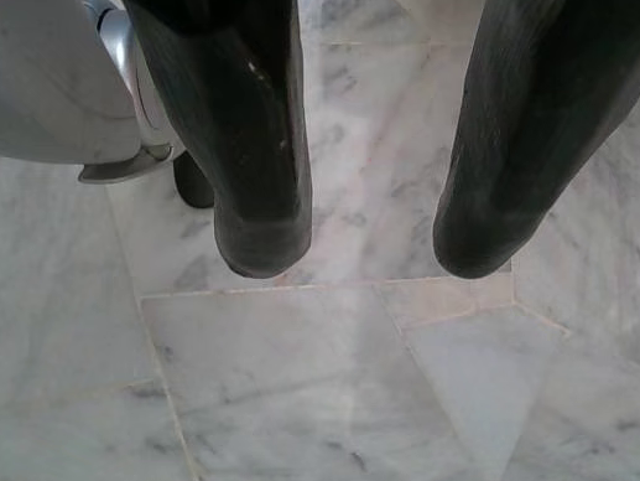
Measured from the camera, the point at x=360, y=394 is 0.64 m away.
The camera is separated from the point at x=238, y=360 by 0.63 m.
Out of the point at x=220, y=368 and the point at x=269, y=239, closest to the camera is the point at x=269, y=239.
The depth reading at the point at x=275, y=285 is 0.63 m.
